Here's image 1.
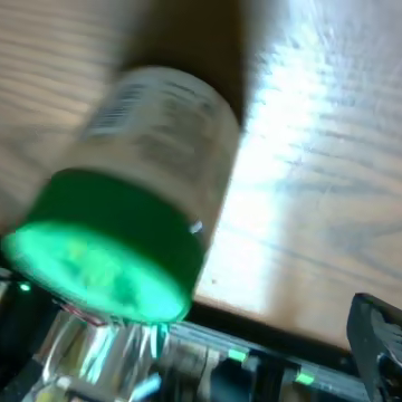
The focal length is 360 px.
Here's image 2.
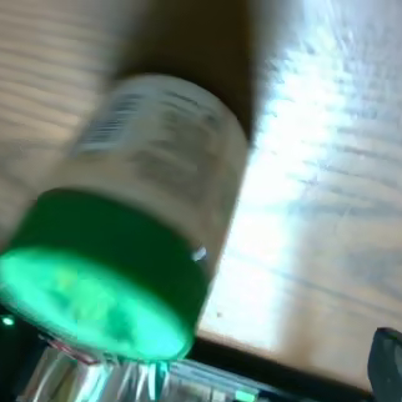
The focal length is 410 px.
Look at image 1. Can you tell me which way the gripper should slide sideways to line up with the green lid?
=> Left.
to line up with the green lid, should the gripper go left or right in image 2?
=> Left.
